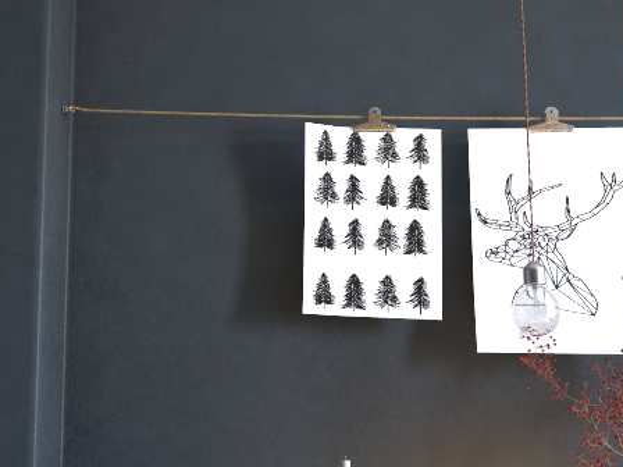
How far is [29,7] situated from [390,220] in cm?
121

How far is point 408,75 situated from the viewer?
12.3 ft

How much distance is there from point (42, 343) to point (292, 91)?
42.5 inches

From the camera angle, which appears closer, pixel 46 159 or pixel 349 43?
pixel 46 159

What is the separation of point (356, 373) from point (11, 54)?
136 centimetres

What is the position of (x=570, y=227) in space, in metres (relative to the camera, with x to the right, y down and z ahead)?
(0.73, -0.02, 3.58)

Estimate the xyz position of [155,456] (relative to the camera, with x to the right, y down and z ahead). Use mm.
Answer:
(-457, 650, 3602)

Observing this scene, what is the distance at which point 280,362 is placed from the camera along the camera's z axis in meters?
3.64

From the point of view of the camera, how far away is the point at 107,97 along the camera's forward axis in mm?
3773

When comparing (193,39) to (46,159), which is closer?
(46,159)

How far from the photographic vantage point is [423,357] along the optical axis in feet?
11.9

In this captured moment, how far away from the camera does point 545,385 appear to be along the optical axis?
361 cm

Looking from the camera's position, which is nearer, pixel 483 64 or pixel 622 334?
pixel 622 334

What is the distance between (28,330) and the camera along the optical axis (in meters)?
3.37

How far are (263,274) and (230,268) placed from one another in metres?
0.10

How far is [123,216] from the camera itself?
3.71 meters

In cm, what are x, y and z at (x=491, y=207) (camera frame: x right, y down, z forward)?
(51, -8, 359)

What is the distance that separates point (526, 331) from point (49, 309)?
1.35 meters

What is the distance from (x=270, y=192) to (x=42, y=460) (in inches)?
40.5

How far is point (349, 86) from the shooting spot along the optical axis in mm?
3757

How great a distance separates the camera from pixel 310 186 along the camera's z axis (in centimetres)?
361
